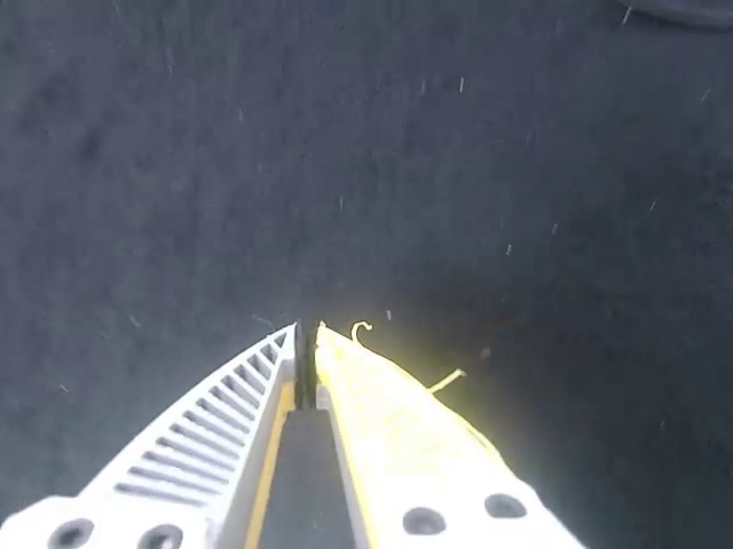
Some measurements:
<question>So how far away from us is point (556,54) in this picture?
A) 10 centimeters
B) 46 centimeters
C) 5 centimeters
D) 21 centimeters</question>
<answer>D</answer>
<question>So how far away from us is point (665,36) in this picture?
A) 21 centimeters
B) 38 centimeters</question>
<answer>A</answer>
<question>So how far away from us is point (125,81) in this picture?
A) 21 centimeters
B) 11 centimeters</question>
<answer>A</answer>
